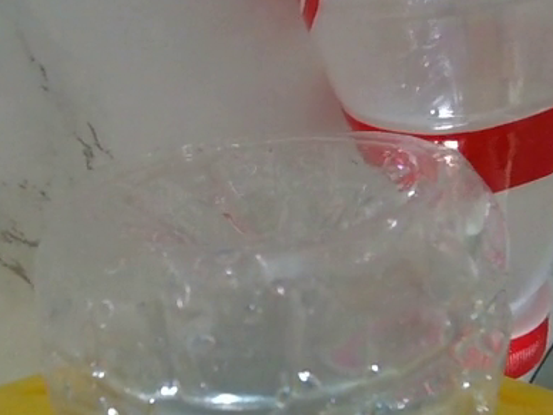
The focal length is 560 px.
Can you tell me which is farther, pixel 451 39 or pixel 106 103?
pixel 106 103

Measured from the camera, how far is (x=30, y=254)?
0.307ft

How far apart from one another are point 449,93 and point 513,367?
0.074 meters

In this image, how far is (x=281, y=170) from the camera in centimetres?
10.7

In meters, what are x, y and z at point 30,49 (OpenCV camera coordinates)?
(-0.038, -0.024, 0.086)

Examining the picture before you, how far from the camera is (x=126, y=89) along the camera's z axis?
0.095 m

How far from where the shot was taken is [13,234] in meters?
0.091

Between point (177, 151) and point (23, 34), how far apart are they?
0.103ft

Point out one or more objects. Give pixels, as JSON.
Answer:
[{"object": "clear red-banded bottle", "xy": [463, 50]}]

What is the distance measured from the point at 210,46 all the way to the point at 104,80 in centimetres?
2.0

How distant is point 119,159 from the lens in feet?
0.318

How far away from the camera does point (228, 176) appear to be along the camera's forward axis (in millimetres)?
104

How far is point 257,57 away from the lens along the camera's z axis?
0.346ft

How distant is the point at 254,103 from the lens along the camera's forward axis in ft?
0.353

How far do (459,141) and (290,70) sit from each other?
4.2cm

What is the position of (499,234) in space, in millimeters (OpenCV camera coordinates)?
(38, 5, 95)

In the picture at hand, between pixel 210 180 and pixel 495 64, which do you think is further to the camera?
pixel 210 180
